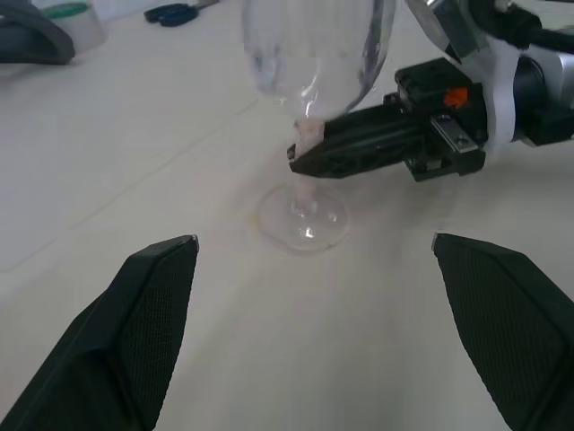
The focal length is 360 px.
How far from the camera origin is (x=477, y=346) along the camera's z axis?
0.080 metres

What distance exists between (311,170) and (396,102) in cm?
6.1

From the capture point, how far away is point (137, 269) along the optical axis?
72 millimetres

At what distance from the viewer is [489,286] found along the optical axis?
7.6 cm

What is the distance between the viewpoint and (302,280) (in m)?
0.214

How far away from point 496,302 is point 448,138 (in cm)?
11.7

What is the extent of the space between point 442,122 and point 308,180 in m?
0.088

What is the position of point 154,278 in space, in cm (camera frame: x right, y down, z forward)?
(-2.7, 1.2, 7.1)

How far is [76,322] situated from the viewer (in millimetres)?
61

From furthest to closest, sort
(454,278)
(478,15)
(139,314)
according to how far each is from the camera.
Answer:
(478,15)
(454,278)
(139,314)

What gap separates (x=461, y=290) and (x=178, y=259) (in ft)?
0.230

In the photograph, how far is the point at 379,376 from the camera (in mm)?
167

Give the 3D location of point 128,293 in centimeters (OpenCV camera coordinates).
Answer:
(-3.0, 1.4, 6.5)

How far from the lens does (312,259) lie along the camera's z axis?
22.3 centimetres

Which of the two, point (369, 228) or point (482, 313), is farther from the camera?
point (369, 228)

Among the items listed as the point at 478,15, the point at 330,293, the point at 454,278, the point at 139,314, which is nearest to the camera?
the point at 139,314

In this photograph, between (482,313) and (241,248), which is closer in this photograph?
(482,313)

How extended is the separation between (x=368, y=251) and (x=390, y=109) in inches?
3.39

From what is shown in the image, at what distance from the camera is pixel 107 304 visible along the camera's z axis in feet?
0.207

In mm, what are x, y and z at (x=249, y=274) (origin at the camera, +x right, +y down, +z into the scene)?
(-24, 34, 220)

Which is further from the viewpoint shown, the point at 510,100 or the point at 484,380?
the point at 510,100

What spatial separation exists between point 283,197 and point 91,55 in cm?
41.5

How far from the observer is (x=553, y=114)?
17.7 cm
